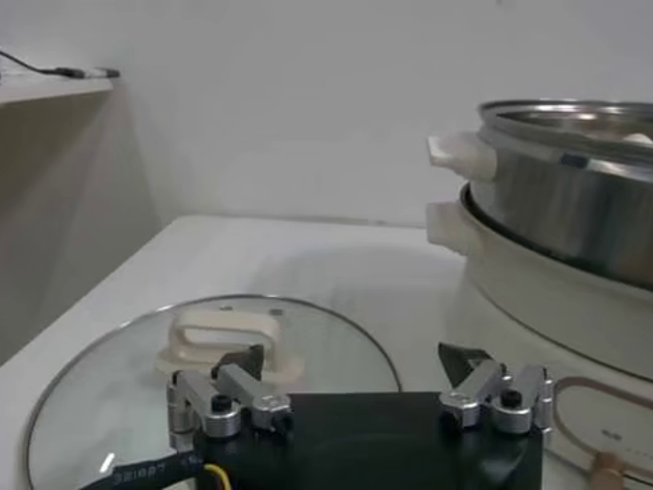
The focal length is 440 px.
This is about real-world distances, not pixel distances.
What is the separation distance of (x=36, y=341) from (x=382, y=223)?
1.593 feet

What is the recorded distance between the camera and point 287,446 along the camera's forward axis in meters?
0.141

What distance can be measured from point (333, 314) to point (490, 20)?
0.441 m

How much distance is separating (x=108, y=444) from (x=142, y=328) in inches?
5.47

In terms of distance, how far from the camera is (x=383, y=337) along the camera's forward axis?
17.07 inches

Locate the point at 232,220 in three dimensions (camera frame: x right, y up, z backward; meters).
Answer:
(-0.151, 0.039, -0.704)

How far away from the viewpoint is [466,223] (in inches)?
13.16

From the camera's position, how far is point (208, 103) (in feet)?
2.175

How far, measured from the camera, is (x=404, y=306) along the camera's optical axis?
484mm

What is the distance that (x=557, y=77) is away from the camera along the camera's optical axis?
0.592 metres

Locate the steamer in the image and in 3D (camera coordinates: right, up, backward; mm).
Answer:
(619, 201), at (152, 22, -225)

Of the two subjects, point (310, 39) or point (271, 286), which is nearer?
point (271, 286)

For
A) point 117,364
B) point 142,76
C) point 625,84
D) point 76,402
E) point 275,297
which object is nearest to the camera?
point 76,402

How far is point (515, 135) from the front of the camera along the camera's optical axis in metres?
0.272

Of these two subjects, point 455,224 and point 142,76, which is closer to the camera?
point 455,224

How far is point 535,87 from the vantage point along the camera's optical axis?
0.600 meters

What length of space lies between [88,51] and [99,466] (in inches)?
23.71

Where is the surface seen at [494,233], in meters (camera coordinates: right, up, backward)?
(0.114, 0.008, -0.295)

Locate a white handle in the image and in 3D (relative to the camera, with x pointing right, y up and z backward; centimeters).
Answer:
(226, 337), at (-8.1, -7.5, -35.4)
